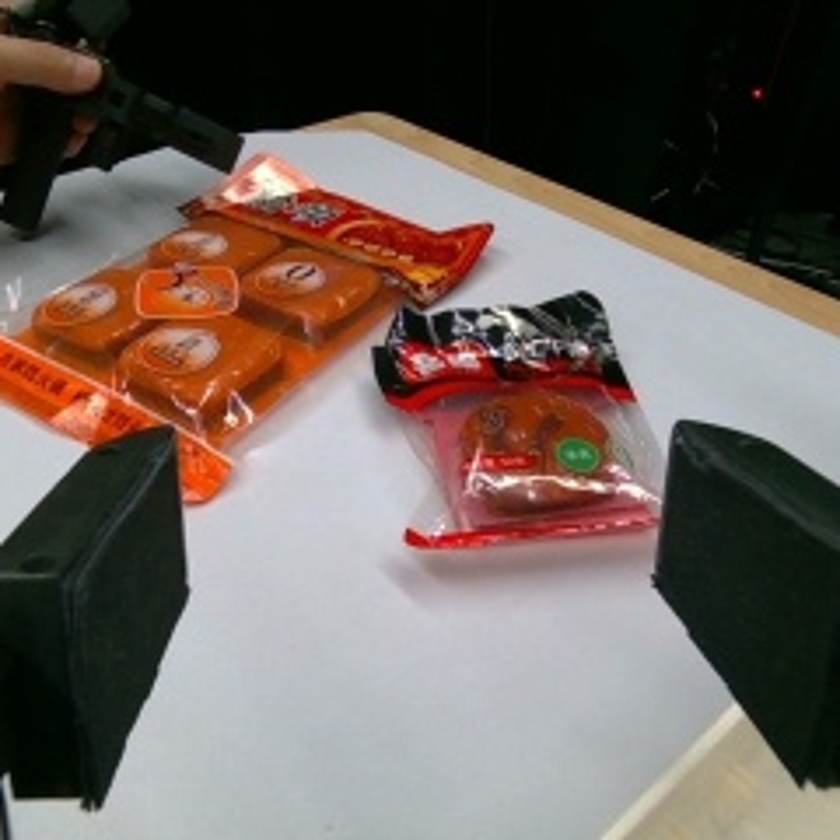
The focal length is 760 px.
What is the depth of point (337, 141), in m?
0.605
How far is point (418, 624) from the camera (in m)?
0.257
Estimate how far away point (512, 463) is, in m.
0.288
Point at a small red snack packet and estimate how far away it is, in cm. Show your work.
Pixel: (502, 376)
Opposite edges: (411, 431), (638, 407)
Size in pixels = √((638 − 411)² + (431 − 407)²) = 228 px
True size ≈ 10.1 cm
Distance from the camera = focal length × true size ÷ size in pixels = 760 × 10.1 ÷ 228 = 33.7 cm
